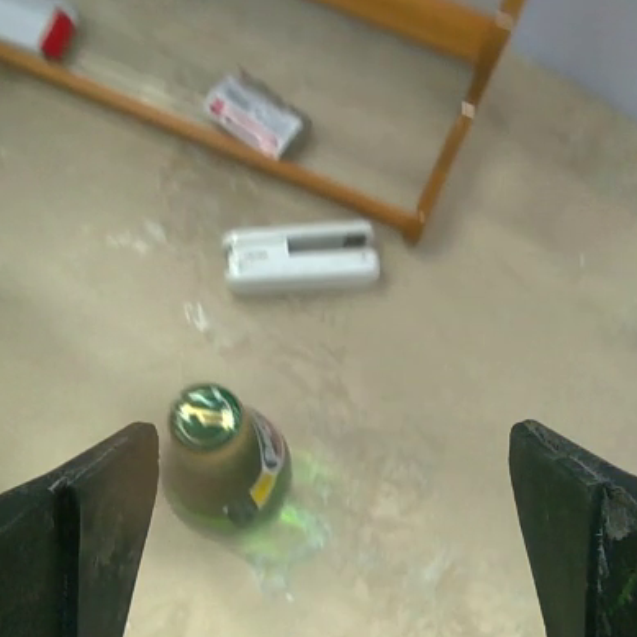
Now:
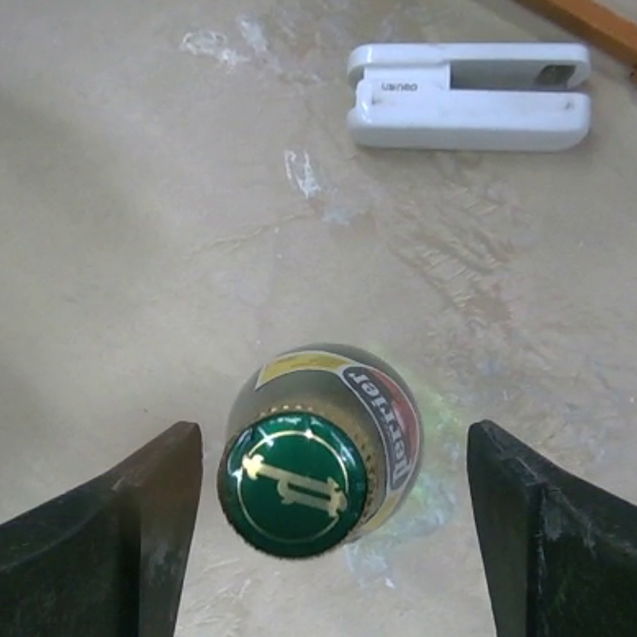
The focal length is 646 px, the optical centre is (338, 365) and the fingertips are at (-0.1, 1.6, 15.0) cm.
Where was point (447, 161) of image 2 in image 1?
[294, 298]
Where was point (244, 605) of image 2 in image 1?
[180, 633]
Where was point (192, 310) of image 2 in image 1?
[126, 414]
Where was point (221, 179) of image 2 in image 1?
[140, 325]
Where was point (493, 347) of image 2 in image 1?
[341, 417]
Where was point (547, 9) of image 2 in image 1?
[342, 203]
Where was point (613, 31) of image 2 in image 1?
[382, 213]
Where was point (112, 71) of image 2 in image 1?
[58, 261]
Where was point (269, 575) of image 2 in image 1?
[197, 606]
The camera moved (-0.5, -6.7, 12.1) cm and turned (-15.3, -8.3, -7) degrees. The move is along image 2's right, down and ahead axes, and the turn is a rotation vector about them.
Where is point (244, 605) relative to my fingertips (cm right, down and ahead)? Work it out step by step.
In image 1: (180, 633)
Lens distortion: small
With the camera's turn undone = (180, 633) rotated by (15.3, 8.3, 7) degrees = (265, 429)
Parallax in y = 429 - 605 = -176 px
Pixels from centre = 429 - 365 = 64 px
Depth = (focal length * move down - pixels from centre * move ahead) / parallax = (646 * (-6.7) - 64 * 12.1) / (-176) = (-4328.2 - 774.4) / (-176) = -5102.6 / (-176) = 29.0 cm
Right of the camera = (x - centre x) * depth / focal length = (244 - 338) * 29.0 / 646 = -4.2 cm
Down from the camera = (y - centre y) * depth / focal length = (605 - 365) * 29.0 / 646 = 10.8 cm
Offset = (right, down, depth) - fingertips = (-4.2, 10.8, 29.0) - (-0.1, 1.6, 15.0) = (-4.1, 9.2, 14.0) cm
Between the fingers? no
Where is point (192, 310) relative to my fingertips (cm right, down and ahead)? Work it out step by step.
In image 1: (126, 414)
Lens distortion: small
With the camera's turn undone = (126, 414) rotated by (15.3, 8.3, 7) degrees = (229, 221)
Parallax in y = 221 - 310 = -89 px
Pixels from centre = 221 - 365 = -144 px
Depth = (focal length * move down - pixels from centre * move ahead) / parallax = (646 * (-6.7) - (-144) * 12.1) / (-89) = (-4328.2 - (-1742.4)) / (-89) = -2585.8 / (-89) = 29.1 cm
Right of the camera = (x - centre x) * depth / focal length = (192 - 338) * 29.1 / 646 = -6.6 cm
Down from the camera = (y - centre y) * depth / focal length = (310 - 365) * 29.1 / 646 = -2.5 cm
Offset = (right, down, depth) - fingertips = (-6.6, -2.5, 29.1) - (-0.1, 1.6, 15.0) = (-6.5, -4.1, 14.1) cm
Between the fingers? no
